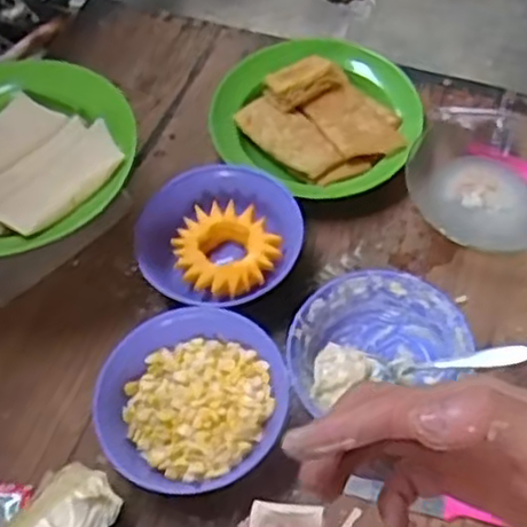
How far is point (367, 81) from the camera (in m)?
0.781
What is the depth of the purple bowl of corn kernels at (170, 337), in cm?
61.9
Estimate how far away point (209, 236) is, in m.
0.692
